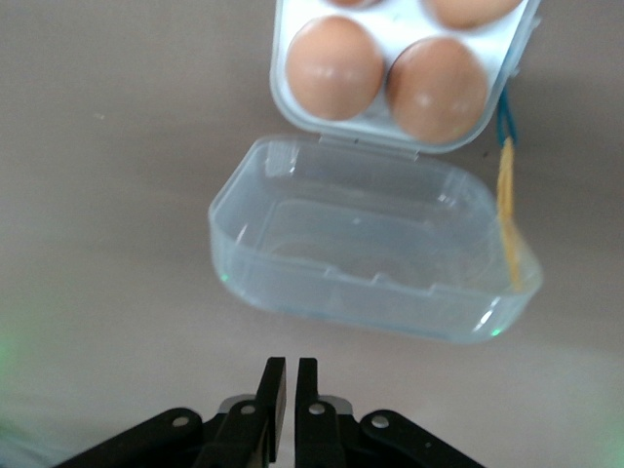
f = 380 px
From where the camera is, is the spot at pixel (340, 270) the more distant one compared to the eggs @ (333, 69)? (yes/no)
Yes

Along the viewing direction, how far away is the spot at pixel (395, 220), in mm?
242mm

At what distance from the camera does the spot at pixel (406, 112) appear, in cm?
16.5cm

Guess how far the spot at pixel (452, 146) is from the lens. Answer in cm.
18.0cm

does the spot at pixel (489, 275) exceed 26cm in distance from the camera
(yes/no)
No

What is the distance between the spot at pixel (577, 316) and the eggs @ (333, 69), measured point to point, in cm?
25.9cm

